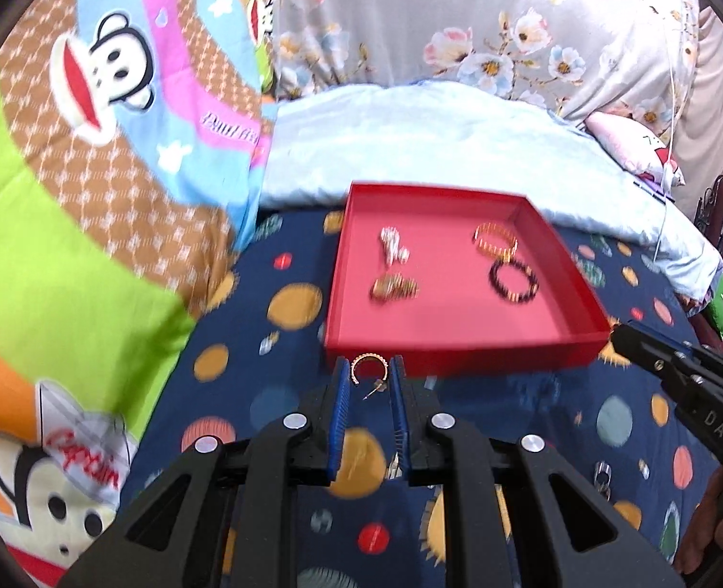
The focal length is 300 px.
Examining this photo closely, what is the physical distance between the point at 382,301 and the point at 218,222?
210 millimetres

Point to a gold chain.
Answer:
(394, 286)

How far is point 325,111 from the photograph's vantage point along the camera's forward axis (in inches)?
26.25

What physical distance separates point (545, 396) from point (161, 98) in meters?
0.598

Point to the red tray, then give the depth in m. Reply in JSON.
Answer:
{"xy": [463, 351], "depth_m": 0.186}

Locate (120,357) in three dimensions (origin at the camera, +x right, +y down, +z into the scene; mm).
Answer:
(-189, 51, 171)

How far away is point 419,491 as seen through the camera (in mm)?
160

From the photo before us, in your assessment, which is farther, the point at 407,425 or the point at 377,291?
the point at 377,291

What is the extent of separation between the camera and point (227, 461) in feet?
0.222

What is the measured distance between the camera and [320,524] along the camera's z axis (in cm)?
14.3

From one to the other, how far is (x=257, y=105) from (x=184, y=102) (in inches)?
6.80

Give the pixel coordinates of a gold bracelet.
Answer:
(494, 236)

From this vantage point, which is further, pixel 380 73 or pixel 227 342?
pixel 380 73

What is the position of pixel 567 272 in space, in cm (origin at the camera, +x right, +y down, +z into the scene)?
(21.5, -2.2, 25.5)

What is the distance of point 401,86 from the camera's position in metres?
0.879

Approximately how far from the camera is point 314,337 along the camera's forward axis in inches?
9.72

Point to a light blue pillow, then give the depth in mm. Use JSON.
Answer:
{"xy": [439, 140], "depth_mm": 516}

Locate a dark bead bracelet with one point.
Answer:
[513, 281]

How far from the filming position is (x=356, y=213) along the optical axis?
0.371m

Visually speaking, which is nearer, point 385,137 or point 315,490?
point 315,490

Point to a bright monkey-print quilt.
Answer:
(80, 169)

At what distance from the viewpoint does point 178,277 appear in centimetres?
25.2

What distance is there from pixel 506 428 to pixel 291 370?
0.564ft
